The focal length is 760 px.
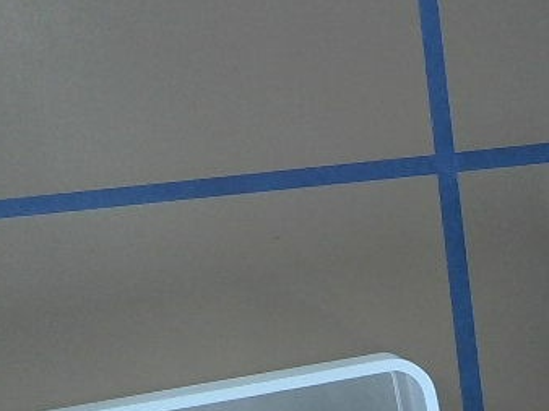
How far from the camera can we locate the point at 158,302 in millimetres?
393

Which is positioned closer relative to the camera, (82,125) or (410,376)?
(410,376)

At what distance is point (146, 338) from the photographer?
39.3 cm

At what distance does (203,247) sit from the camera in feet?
1.286

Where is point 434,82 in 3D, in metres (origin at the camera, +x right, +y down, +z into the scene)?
(0.082, -0.063, 0.380)

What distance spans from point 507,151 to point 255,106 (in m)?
0.130

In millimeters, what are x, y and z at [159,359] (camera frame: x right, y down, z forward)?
(-58, 78, 391)

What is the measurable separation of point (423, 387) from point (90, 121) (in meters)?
0.231

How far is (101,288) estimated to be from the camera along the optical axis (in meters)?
0.399

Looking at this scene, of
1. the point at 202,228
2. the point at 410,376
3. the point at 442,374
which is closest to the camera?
the point at 410,376

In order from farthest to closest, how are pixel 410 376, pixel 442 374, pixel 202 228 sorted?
1. pixel 202 228
2. pixel 442 374
3. pixel 410 376

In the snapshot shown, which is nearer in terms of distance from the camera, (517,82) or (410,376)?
(410,376)

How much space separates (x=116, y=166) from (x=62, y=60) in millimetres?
66

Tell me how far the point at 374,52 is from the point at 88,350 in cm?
21.2

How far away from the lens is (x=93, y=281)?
400mm

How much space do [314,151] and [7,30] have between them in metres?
0.182

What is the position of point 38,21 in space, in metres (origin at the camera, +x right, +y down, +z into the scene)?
(-0.128, -0.100, 0.415)

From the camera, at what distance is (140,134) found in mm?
402

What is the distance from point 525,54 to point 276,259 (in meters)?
0.163

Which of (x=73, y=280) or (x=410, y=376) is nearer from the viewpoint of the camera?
(x=410, y=376)

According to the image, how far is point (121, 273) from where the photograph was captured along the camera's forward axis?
0.398 m

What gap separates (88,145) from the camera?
0.406 m

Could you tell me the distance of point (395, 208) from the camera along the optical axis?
37.8 centimetres
